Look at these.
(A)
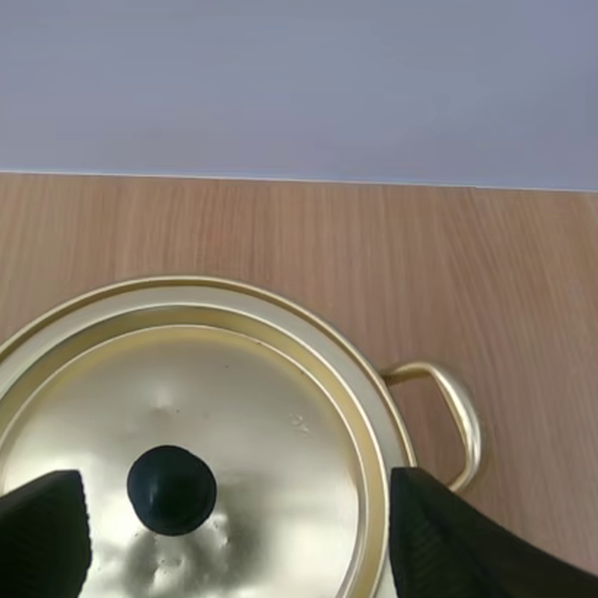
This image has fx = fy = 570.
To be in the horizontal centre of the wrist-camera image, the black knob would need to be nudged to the right.
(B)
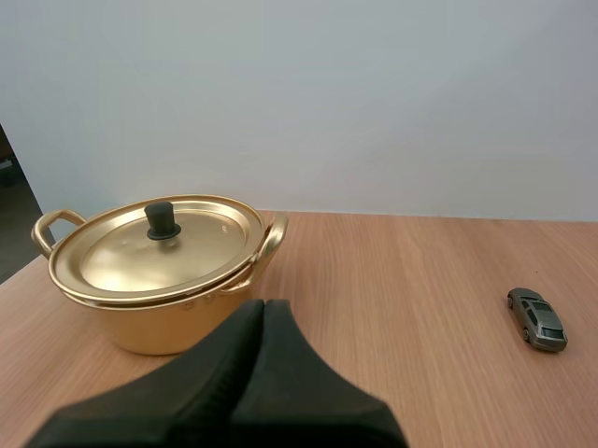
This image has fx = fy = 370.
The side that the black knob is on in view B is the left.
